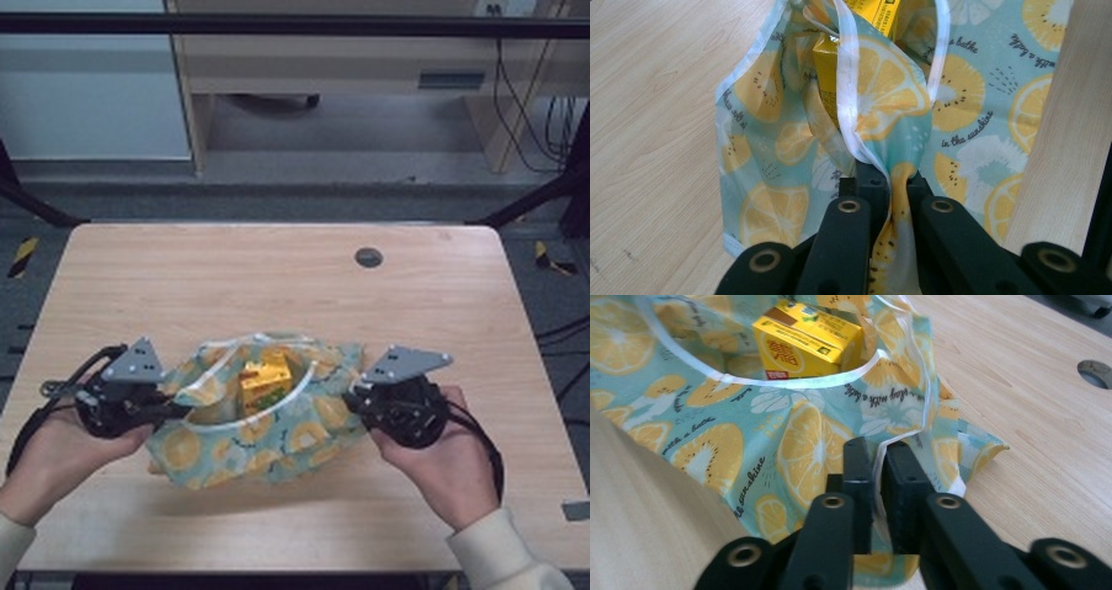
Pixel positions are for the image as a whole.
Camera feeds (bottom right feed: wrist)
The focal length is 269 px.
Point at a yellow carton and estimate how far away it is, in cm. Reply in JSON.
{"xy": [802, 341], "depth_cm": 16.8}
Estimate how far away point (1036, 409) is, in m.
0.290
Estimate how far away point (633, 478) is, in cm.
22.6
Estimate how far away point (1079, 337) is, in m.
0.359
